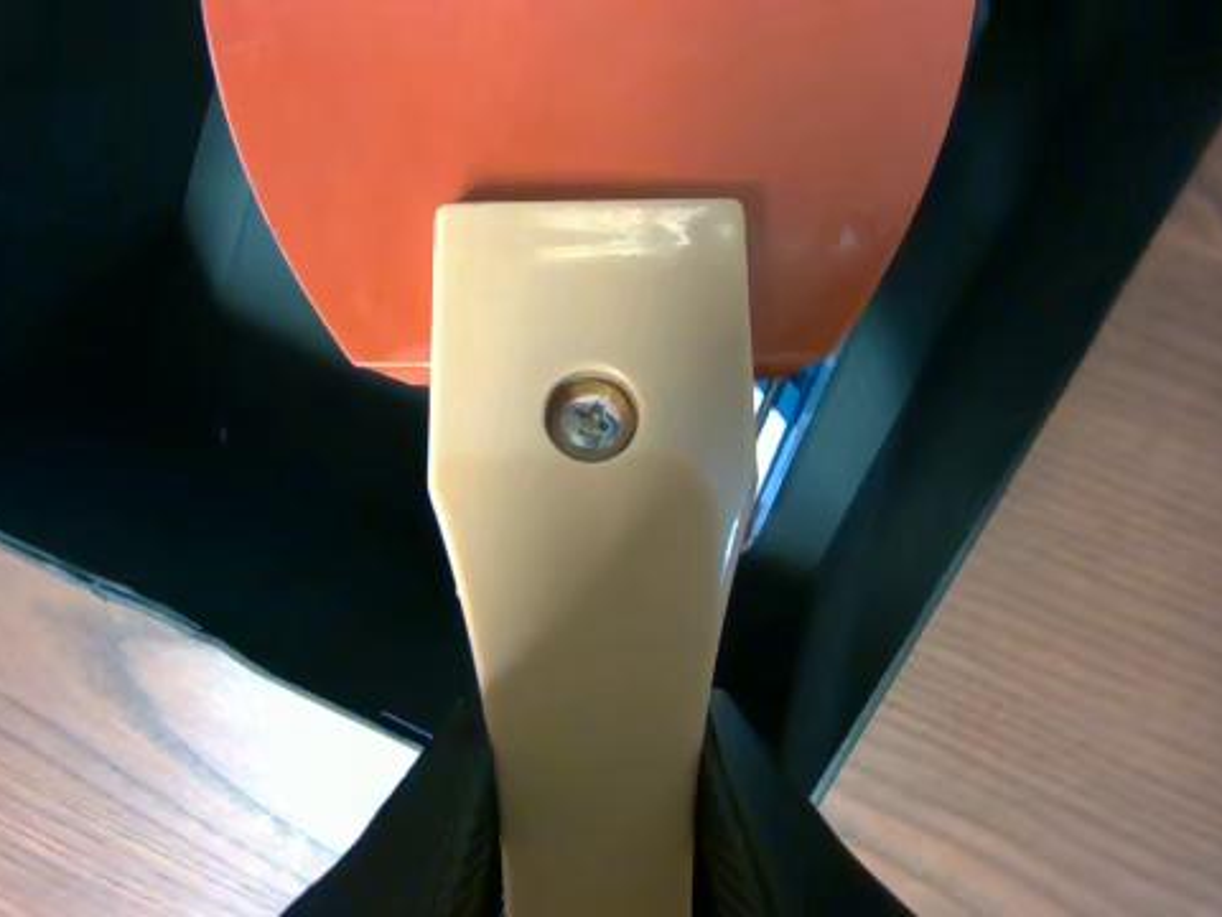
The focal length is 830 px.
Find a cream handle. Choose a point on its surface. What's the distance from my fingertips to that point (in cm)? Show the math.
Where the fingertips would meet: pixel (586, 758), depth ≈ 9.5 cm
Cream handle: pixel (586, 291), depth ≈ 7.4 cm
Ahead = object depth − fingertip depth = 7.4 − 9.5 = -2.1 cm
Right of the fingertips ≈ 0.0 cm
Down from the fingertips ≈ -4.9 cm
Distance = √(ahead² + right² + down²) = √((-2.1)² + 0.0² + (-4.9)²) = 5.3 cm
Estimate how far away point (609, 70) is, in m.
0.07
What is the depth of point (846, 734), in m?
0.14
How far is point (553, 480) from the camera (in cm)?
7.4
